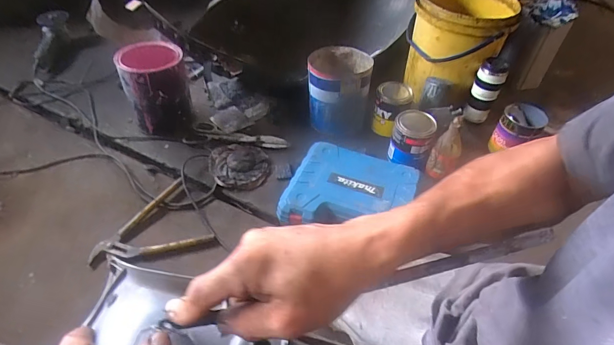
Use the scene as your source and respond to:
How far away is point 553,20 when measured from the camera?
977 mm

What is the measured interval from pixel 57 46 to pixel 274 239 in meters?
1.363

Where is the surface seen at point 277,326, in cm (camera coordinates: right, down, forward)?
(-1.8, 9.2, 21.6)

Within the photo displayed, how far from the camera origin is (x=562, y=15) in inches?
38.27

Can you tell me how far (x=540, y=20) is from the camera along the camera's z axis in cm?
98.5

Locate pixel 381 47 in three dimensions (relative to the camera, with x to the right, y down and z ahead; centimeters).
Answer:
(25.4, -42.7, 118.2)

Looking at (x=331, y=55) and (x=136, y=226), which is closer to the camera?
(x=136, y=226)

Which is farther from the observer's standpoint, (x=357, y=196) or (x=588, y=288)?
(x=357, y=196)

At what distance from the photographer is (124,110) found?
120.1 cm

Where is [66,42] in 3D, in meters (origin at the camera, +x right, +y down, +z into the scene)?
(-0.827, -0.448, 1.217)

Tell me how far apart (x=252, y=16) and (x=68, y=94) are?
2.016 ft

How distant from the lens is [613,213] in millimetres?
243

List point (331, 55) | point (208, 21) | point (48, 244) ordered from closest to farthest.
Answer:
point (48, 244) < point (331, 55) < point (208, 21)

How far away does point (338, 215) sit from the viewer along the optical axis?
0.721 metres

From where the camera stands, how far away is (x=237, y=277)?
214mm

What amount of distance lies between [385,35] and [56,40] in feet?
3.699

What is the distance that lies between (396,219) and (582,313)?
0.141 metres

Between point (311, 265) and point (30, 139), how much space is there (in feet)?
3.469

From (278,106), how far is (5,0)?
49.24 inches

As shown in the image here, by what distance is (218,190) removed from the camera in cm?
84.4

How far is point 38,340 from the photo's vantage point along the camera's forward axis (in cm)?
63.1

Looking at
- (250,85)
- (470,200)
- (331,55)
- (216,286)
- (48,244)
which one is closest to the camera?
(216,286)
